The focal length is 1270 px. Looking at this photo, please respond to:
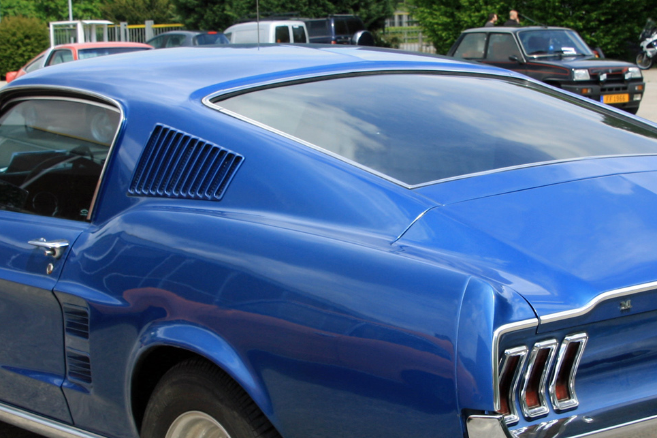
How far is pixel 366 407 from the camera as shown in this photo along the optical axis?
286 cm

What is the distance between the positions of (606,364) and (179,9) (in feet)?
173

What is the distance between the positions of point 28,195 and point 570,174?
1803mm

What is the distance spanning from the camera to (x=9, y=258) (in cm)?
402

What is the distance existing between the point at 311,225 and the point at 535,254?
23.6 inches

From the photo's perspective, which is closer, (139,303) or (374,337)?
(374,337)

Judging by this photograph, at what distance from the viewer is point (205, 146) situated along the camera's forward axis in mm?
3606

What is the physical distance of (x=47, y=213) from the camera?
405cm

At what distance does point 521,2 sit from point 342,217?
3819 cm

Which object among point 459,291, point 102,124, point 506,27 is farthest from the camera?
point 506,27

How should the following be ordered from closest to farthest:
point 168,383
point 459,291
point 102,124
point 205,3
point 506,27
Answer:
point 459,291, point 168,383, point 102,124, point 506,27, point 205,3

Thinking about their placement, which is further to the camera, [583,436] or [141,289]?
[141,289]

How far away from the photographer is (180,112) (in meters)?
3.71

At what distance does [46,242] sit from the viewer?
3.89m

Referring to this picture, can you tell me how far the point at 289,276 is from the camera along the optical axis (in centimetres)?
308

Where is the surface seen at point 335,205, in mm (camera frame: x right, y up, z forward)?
(17, 34, 3225)

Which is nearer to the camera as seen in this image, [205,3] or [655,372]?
[655,372]

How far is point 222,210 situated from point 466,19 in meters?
38.3

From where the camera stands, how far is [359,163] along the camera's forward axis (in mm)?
3382

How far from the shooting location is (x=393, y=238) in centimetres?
304

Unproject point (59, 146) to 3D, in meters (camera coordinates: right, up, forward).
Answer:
(-0.87, 0.23, 4.16)

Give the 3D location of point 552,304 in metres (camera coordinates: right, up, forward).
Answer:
(0.48, -0.18, 2.74)

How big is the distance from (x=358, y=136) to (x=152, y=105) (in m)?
0.66
